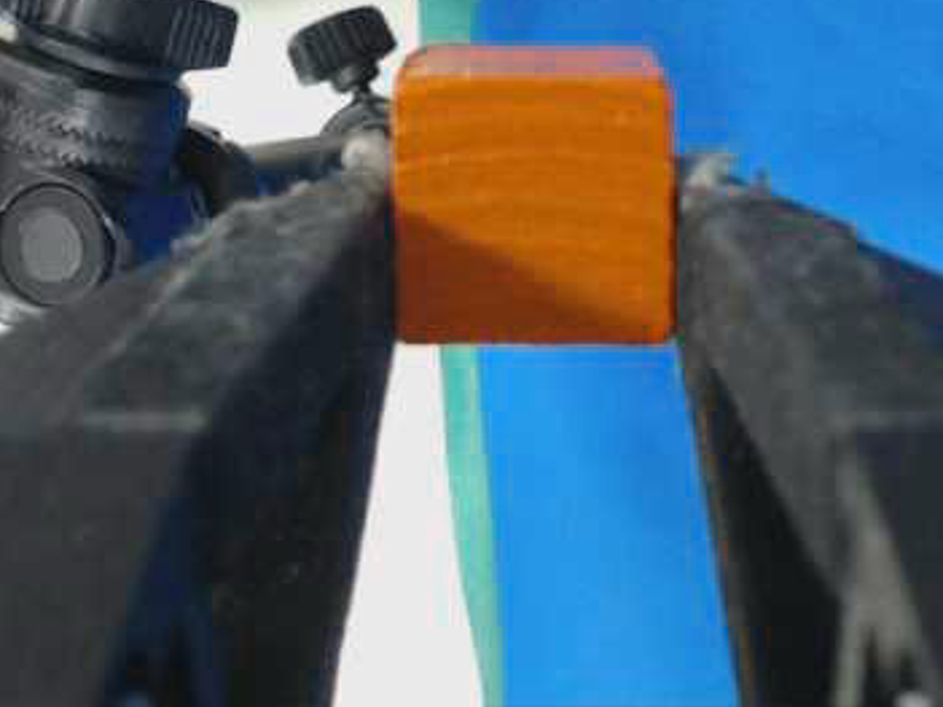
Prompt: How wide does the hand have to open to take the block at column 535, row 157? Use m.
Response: roughly 0.024 m

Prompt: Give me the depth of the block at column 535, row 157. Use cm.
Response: Roughly 15.1 cm.

